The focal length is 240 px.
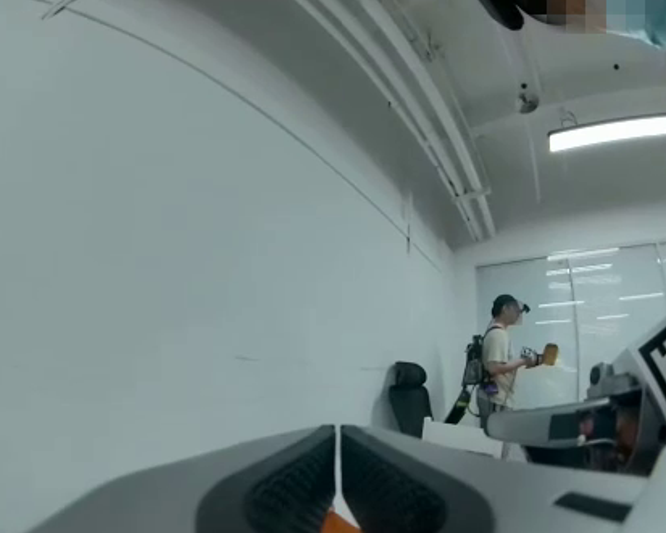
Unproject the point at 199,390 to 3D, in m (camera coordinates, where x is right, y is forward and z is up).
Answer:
(-0.416, 0.628, -0.367)

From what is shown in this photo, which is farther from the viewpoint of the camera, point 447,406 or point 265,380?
point 447,406

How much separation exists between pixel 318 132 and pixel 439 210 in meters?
2.049

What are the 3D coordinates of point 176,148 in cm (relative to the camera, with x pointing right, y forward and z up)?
(-52.9, 73.7, 42.0)

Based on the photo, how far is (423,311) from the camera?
1.932m

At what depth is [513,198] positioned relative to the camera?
2659 mm

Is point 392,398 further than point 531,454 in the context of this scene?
Yes

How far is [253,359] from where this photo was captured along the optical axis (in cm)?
79.3

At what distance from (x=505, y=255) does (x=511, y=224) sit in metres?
0.415

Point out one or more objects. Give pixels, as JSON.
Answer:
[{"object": "distant person", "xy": [502, 356]}, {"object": "ceiling light", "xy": [611, 136]}]

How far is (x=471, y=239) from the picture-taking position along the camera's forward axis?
286.8 centimetres

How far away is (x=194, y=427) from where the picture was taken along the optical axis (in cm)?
57.9

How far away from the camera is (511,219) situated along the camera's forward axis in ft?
8.516

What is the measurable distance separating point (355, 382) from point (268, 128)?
4.323ft

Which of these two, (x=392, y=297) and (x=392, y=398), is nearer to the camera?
(x=392, y=398)

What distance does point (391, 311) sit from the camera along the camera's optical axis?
1.538 meters

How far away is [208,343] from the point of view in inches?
27.24

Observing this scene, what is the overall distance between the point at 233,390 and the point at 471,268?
2.898 meters
